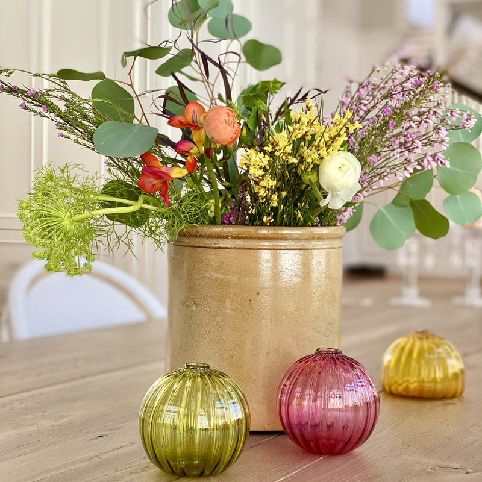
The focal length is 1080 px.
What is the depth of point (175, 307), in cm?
119.0
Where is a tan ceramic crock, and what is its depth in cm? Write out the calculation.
Position in the image: (254, 304)
Endpoints: (171, 369), (316, 228)
Size in the image = sqrt((316 - 171)^2 + (369 - 228)^2) = 202 px
Physical size: about 21.6 cm
Distance from the camera = focal length * physical size / size in the image = 1080 * 21.6 / 202 = 115.5 cm
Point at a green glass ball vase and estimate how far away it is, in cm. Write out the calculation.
Position in the image: (194, 421)
Endpoints: (169, 473), (218, 372)
Size in the image = sqrt((218 - 169)^2 + (473 - 372)^2) = 112 px
Physical size: about 10.6 cm
Distance from the camera = focal length * physical size / size in the image = 1080 * 10.6 / 112 = 102.2 cm
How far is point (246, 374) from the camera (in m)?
1.15
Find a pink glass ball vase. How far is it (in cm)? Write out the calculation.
Position in the image: (328, 402)
Endpoints: (310, 355), (346, 452)
Size in the image = sqrt((346 - 310)^2 + (452 - 355)^2) = 103 px
Physical size: about 10.3 cm
Distance from the camera = focal length * physical size / size in the image = 1080 * 10.3 / 103 = 108.0 cm
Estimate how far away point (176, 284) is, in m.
1.19
